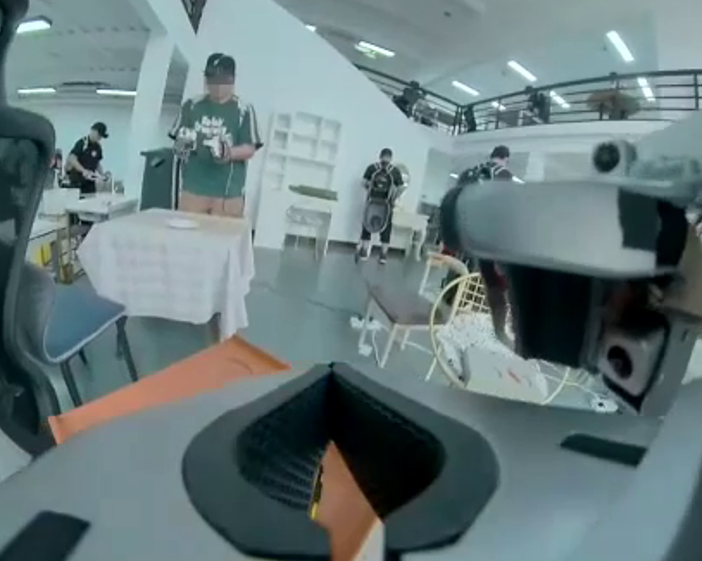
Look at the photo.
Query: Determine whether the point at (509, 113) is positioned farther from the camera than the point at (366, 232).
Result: yes
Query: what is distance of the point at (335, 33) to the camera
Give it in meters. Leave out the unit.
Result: 3.96
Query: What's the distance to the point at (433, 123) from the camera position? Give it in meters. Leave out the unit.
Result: 5.01
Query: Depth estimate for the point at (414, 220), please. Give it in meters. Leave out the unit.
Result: 3.91
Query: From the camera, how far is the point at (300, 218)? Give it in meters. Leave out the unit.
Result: 3.28
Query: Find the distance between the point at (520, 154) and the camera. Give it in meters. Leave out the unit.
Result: 4.10
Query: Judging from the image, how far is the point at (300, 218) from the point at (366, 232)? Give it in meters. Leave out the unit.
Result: 0.95
